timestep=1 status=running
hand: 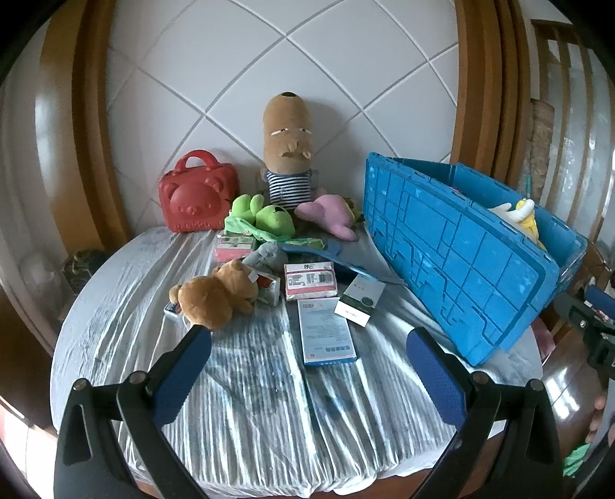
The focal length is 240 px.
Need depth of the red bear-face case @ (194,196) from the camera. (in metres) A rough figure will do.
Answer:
0.72 metres.
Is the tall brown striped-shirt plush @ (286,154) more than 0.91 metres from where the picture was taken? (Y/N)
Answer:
N.
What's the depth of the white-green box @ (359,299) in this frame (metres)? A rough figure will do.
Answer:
0.50 metres.
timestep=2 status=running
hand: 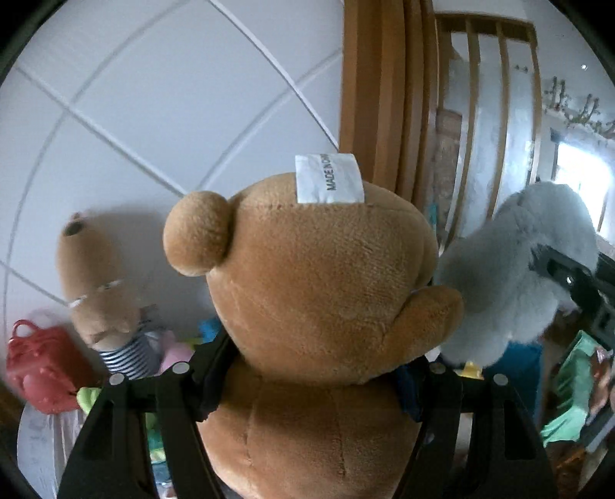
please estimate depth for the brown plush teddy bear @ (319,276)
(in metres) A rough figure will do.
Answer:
0.06 metres.
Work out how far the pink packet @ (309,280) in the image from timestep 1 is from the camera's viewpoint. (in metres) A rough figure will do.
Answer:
0.53 metres.
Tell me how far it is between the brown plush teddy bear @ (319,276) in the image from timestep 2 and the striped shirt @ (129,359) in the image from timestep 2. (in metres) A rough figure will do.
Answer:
0.58 metres.
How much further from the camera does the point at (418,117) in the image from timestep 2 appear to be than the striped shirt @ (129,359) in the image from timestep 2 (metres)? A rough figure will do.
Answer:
0.28 metres.
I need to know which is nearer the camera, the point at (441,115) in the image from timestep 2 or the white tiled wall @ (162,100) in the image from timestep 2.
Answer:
The white tiled wall @ (162,100) in the image from timestep 2.
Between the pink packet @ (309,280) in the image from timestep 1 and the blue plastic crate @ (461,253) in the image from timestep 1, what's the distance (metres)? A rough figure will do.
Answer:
0.32 metres.
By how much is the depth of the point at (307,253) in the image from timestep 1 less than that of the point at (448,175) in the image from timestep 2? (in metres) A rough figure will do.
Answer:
0.37 metres.
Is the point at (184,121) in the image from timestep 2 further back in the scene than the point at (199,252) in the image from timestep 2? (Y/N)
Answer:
Y.
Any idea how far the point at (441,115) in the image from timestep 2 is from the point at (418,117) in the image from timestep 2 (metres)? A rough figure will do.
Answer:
0.33 metres.
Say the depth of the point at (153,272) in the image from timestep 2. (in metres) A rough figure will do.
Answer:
0.53 metres.
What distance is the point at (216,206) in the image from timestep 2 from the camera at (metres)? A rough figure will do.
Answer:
0.07 metres.
